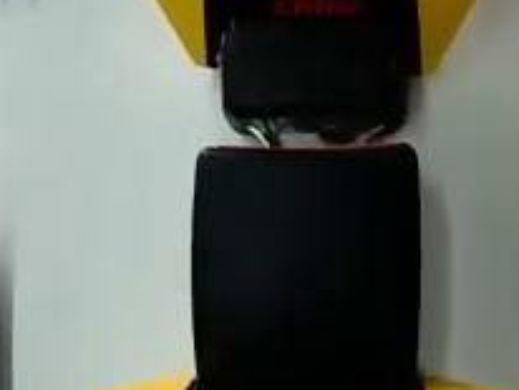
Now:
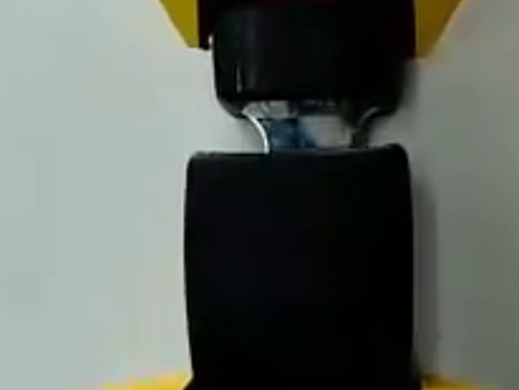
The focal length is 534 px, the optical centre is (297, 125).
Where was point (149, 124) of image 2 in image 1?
out of view
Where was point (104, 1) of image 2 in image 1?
out of view
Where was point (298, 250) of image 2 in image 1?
moved
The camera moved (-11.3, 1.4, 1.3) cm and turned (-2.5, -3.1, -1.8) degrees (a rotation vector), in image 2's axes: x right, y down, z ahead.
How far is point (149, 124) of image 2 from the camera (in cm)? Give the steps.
Match in image 1: out of view, so can't triangulate
Estimated depth ≈ 14.8 cm
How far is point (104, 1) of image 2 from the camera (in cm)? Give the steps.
Match in image 1: out of view, so can't triangulate
Estimated depth ≈ 16.4 cm
